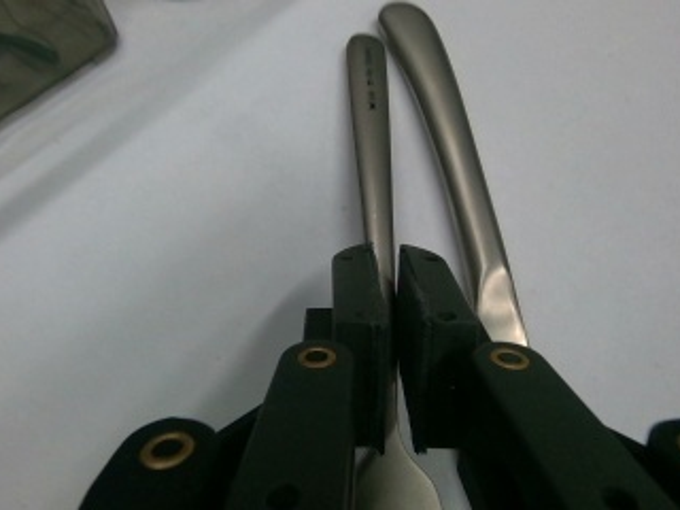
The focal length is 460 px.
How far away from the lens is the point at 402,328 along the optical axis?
89mm

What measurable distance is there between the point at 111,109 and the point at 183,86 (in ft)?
0.077

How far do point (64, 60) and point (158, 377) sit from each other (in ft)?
0.343

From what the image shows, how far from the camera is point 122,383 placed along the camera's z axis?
0.356 ft

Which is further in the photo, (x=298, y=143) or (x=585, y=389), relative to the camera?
(x=298, y=143)

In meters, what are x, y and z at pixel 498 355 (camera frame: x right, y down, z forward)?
(0.025, 0.016, 0.071)

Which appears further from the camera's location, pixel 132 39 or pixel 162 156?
pixel 132 39

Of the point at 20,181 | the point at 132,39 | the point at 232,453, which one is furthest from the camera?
the point at 132,39

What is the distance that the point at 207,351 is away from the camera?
112 millimetres

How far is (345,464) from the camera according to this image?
0.050 metres

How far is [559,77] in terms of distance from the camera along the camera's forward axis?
155mm

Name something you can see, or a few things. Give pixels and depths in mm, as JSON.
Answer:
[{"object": "fork", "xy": [368, 139], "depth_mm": 132}, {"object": "knife", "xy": [451, 139], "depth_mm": 137}]

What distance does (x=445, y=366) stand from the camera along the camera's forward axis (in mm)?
75

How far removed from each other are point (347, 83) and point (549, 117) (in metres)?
0.066

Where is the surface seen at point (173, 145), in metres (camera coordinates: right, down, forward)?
(-0.050, -0.033, 0.139)

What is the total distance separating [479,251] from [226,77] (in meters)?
0.098

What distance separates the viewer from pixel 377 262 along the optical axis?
0.334 feet

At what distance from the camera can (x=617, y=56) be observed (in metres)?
0.161
